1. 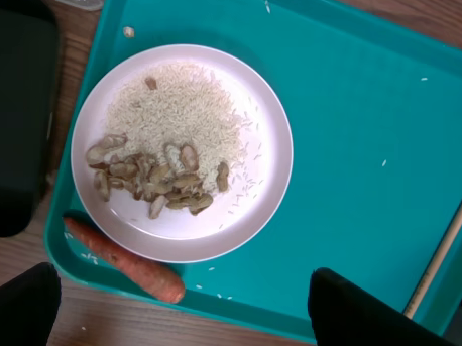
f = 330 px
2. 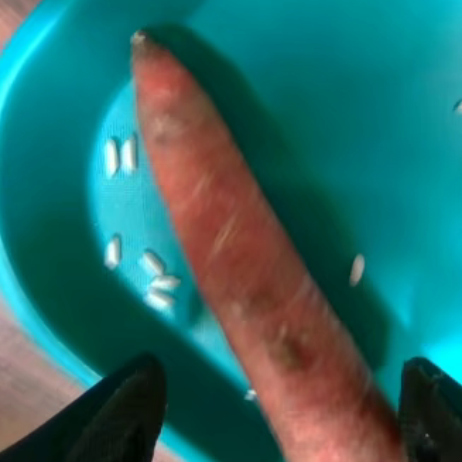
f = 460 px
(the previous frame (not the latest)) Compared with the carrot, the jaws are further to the right in the image.
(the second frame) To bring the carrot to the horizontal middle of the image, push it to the left.
